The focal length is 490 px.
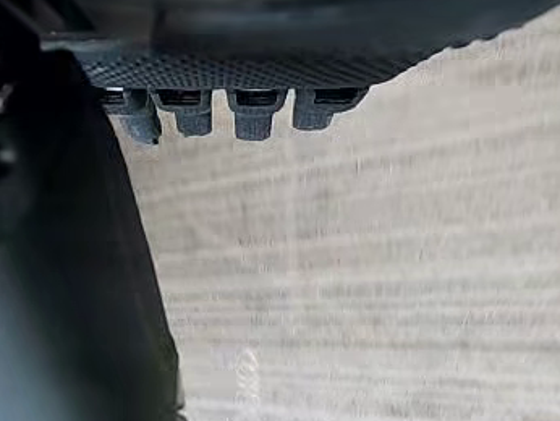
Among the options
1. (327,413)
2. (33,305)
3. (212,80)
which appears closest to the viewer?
(33,305)

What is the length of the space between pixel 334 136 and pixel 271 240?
155 mm

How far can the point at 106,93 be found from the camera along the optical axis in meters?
0.080

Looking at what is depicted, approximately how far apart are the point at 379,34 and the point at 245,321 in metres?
0.617

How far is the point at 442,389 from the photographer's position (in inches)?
21.35

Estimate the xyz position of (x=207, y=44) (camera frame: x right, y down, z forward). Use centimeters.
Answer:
(-0.9, -2.0, 6.0)

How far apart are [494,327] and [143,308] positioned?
21.33 inches

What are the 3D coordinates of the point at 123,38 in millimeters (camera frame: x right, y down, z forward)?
(-19, -21, 58)

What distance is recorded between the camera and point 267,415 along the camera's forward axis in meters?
0.620

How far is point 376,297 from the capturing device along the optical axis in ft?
1.904

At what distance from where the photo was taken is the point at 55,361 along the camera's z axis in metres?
0.046

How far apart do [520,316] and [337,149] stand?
269mm

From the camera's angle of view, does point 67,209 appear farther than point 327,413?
No

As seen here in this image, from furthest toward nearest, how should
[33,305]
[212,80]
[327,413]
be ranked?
[327,413], [212,80], [33,305]

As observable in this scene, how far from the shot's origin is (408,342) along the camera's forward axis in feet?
1.838

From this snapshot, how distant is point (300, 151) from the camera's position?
2.127 feet

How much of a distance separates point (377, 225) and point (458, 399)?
20.1 centimetres

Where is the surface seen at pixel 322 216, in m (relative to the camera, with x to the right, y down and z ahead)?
(0.051, 0.008, 0.621)

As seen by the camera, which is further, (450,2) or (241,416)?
(241,416)

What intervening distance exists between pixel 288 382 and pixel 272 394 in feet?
0.092

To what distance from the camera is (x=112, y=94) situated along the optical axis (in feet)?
0.275

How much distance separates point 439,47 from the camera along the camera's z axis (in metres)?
0.067
